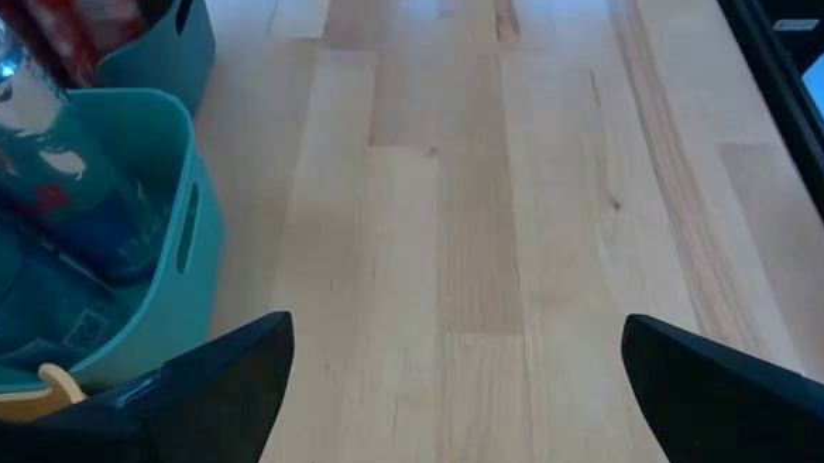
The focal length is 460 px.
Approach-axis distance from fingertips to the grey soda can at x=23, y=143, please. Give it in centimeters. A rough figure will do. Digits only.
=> 8
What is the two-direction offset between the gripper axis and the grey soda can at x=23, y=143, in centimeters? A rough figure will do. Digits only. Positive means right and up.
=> (-15, 4)
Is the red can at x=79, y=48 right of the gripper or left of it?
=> left
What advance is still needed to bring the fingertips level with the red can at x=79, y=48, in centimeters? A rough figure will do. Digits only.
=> 17
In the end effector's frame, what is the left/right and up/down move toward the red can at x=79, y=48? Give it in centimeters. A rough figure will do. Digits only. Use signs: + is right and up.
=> (-19, 8)
